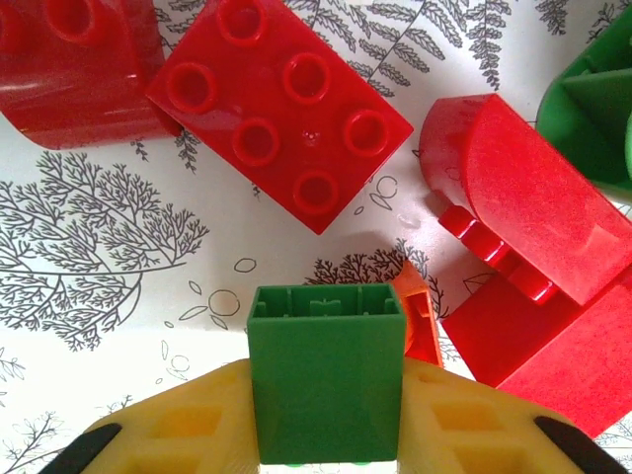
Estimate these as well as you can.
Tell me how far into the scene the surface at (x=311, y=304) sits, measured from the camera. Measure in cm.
about 8.4cm
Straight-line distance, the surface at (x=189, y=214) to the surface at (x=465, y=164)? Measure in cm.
about 7.2cm
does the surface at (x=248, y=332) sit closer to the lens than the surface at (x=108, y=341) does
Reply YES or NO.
YES
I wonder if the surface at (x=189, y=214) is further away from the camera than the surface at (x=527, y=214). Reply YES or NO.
YES
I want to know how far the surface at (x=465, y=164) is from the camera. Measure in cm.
about 7.4cm
